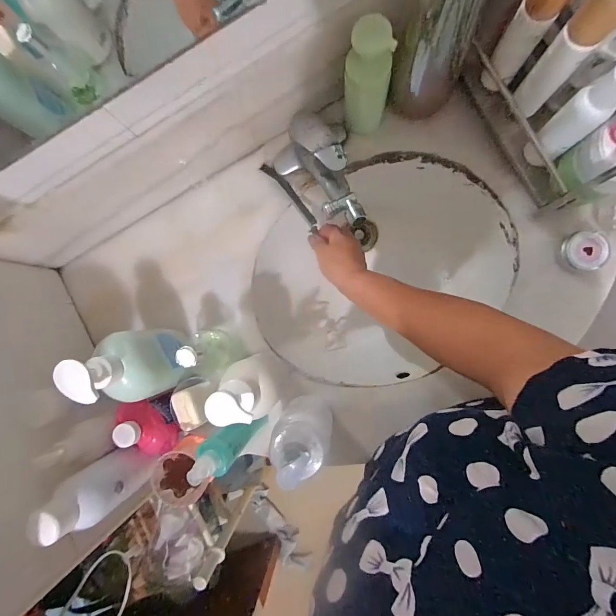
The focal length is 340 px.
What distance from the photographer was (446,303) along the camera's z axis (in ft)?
1.250

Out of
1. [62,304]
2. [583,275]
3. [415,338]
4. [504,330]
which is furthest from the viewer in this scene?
[62,304]

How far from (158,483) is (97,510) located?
70 millimetres

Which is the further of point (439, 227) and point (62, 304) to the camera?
point (439, 227)

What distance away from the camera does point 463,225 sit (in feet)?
1.967

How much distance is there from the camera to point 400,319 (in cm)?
41.0

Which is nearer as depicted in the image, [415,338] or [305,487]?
[415,338]

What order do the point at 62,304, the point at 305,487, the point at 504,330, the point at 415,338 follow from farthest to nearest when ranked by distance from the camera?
the point at 305,487 > the point at 62,304 > the point at 415,338 > the point at 504,330

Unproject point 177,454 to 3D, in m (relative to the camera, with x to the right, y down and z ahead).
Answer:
(-0.169, 0.189, 0.443)

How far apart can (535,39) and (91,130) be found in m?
0.524

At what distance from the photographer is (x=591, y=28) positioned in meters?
0.340

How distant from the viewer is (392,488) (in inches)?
11.71

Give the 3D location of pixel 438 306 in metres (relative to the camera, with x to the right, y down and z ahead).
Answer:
(0.147, -0.001, 0.385)

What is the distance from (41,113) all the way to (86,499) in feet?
1.814

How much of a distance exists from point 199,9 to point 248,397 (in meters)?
0.588

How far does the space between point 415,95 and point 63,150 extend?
0.453 metres

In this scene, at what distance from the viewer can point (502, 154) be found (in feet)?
1.626

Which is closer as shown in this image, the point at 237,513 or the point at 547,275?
the point at 547,275

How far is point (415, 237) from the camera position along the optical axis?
67.0cm

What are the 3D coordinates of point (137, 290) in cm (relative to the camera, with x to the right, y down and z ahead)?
(-28.7, -2.9, 57.7)

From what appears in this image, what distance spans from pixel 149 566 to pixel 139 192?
93.0 centimetres

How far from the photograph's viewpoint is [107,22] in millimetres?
606

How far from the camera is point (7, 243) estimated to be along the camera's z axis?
47.2cm
